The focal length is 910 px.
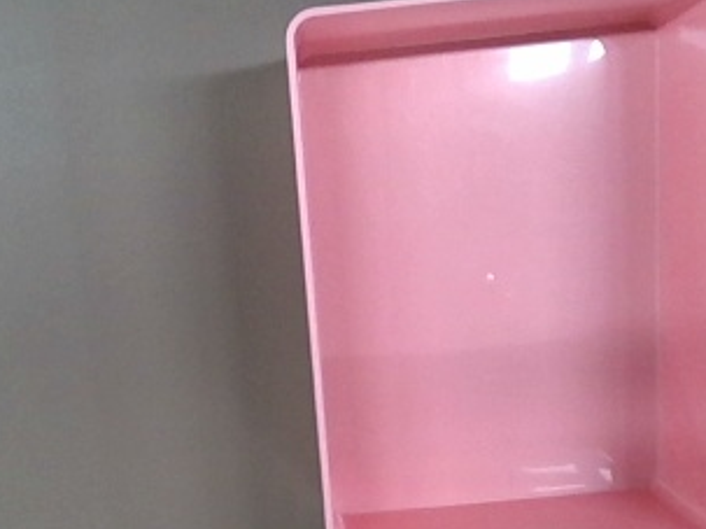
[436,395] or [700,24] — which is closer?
[700,24]

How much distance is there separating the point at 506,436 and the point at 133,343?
25.5 centimetres

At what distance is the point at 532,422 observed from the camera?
612 mm

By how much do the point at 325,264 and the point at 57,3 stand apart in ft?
0.759

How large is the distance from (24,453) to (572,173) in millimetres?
398

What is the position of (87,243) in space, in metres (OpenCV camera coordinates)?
(-0.170, -0.014, 0.567)

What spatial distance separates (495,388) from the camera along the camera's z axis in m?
0.607

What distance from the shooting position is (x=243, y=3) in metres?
0.566

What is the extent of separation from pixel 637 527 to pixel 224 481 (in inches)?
10.29

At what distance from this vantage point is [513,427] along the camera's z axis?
611 mm

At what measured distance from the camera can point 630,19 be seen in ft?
1.906

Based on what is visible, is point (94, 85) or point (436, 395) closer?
point (94, 85)

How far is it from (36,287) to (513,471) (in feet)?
1.113

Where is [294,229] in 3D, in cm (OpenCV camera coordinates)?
(-3.8, -2.2, 58.2)

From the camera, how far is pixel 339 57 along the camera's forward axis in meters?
0.571

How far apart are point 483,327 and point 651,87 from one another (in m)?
0.177

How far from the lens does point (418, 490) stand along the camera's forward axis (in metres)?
0.608

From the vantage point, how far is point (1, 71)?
552 mm

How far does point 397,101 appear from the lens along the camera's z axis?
1.912 feet

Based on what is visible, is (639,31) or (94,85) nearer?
(94,85)

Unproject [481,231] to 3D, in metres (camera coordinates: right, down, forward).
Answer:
(0.079, -0.019, 0.597)
